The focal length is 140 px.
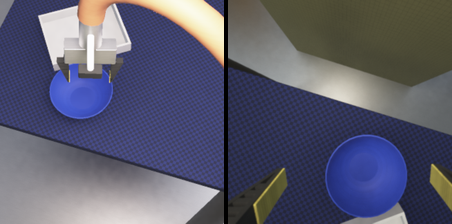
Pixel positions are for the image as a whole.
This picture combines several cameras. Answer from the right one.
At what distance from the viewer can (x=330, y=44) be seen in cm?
89.9

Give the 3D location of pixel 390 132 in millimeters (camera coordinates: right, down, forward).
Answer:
(145, 57, 396)

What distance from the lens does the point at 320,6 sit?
58.6cm

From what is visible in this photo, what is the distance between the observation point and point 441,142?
390 millimetres

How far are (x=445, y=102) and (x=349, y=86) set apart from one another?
0.83 m

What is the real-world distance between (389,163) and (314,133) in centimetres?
21.9

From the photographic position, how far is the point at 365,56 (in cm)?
89.1

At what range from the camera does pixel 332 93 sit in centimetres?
119.5

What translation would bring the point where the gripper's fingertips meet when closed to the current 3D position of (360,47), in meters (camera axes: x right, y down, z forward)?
(0.108, -0.403, 0.719)

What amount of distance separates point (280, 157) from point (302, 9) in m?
0.62

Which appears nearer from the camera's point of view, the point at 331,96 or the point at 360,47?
the point at 360,47

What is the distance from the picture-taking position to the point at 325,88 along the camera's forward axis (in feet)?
3.93

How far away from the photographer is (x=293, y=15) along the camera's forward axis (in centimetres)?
72.2

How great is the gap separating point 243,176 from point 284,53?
1050 mm

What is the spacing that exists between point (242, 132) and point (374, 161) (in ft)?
1.19

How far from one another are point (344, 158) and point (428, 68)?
72.3cm

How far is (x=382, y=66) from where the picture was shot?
95.1 cm

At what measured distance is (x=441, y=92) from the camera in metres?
1.16

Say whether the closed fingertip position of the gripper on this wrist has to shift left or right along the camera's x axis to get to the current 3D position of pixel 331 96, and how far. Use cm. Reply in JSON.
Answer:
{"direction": "left", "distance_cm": 7.7}

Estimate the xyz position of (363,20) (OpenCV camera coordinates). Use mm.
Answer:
(97, -371, 580)

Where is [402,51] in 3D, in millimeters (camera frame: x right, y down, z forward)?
(311, -305, 696)
